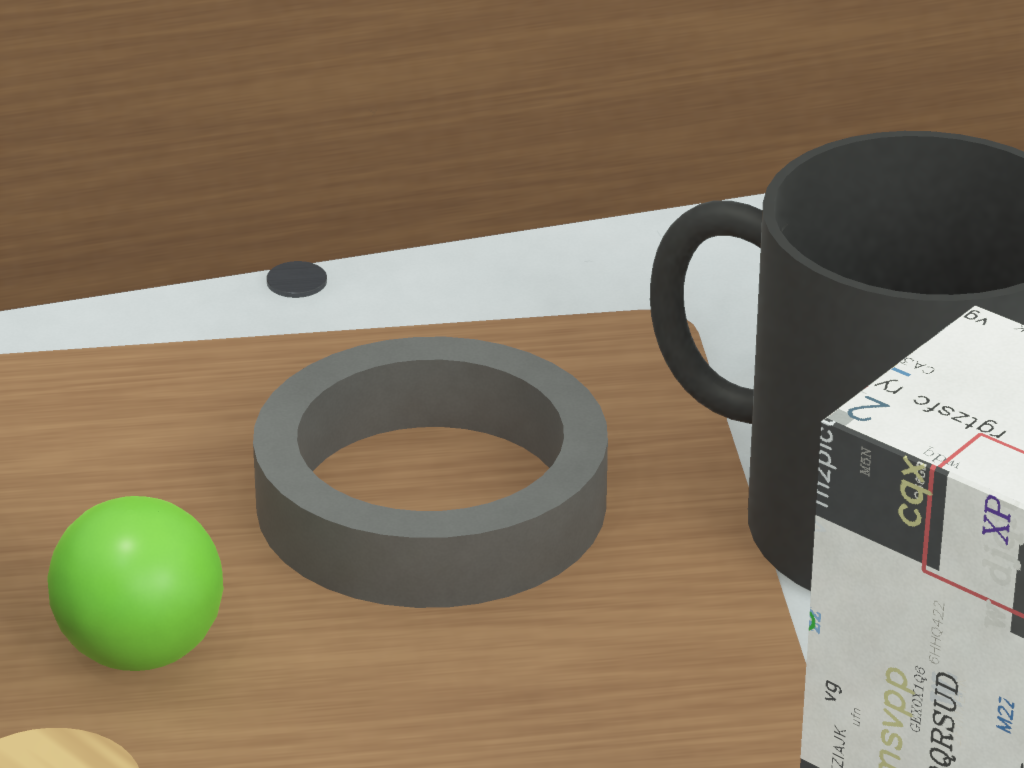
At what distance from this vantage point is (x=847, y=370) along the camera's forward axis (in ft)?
2.98

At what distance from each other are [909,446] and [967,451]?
0.040ft

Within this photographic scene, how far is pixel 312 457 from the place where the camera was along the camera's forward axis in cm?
100.1

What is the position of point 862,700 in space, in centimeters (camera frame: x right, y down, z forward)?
(7.8, 7.1, 76.8)

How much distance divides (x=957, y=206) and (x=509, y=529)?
158 mm

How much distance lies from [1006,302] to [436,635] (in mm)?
180

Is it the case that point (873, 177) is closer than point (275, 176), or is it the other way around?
point (873, 177)

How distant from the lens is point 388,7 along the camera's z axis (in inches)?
55.67

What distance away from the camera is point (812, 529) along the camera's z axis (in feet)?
3.10

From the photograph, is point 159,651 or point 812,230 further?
point 812,230

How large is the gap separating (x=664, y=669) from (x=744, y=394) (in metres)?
0.10

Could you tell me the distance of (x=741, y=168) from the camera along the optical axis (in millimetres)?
1509

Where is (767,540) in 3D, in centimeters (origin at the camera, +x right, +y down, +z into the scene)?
(7.2, 4.4, 96.5)

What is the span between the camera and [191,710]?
0.91 meters

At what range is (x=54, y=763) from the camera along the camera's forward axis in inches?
21.27

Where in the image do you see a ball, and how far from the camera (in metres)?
[135, 583], 0.896 metres

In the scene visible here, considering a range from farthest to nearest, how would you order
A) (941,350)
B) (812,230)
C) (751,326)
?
(751,326) > (812,230) > (941,350)

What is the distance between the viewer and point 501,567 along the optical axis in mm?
947
